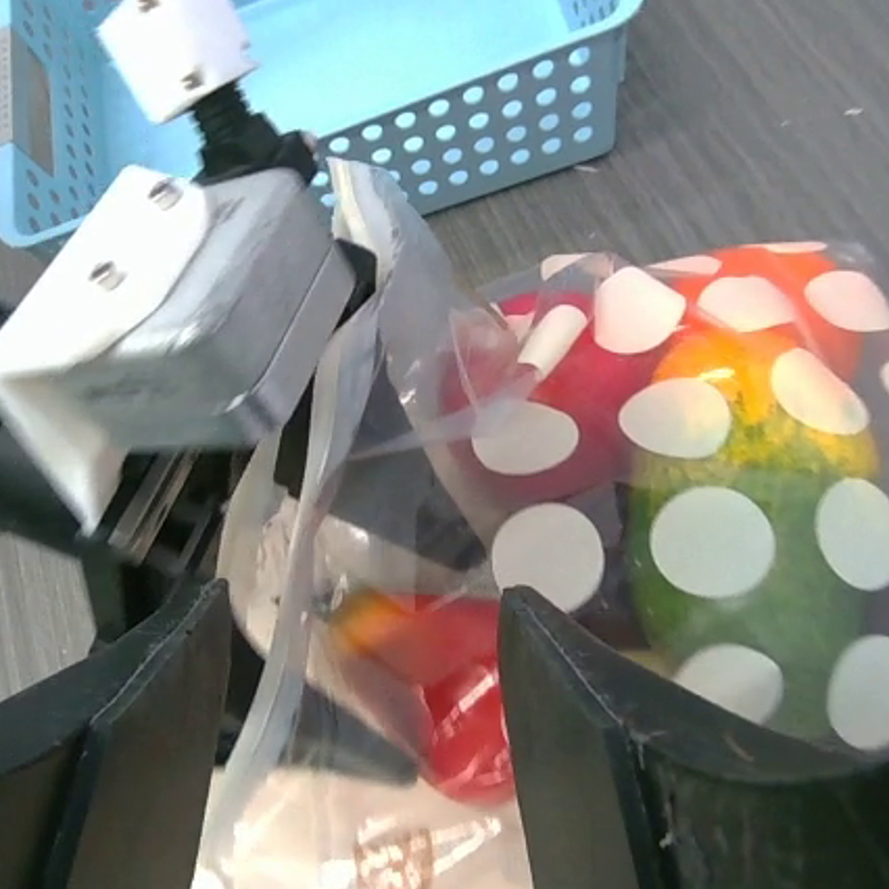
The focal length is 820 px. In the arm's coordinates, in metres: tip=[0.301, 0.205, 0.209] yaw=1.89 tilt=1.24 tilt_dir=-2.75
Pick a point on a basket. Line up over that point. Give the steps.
Basket: pixel (474, 97)
Spot straight below the gripper: (444, 681)
Offset right in the image ≈ 0.018 m
Offset up in the image ≈ 0.239 m
Image right, in the arm's axes = (cos(yaw), sin(yaw)) = (cos(1.89), sin(1.89)) = (-0.314, 0.949)
Image up, in the arm's axes = (-sin(yaw), cos(yaw)) = (-0.949, -0.314)
Move = offset right · image right + offset up · image up = 0.018 · (-0.314, 0.949) + 0.239 · (-0.949, -0.314) = (-0.232, -0.058) m
Target = tip + move = (0.301, 0.205) + (-0.232, -0.058) = (0.069, 0.147) m
Distance to move = √((-0.232)² + (-0.058)²) = 0.239 m
Lined up already (within 0.02 m)? 0.239 ≥ 0.02, so no
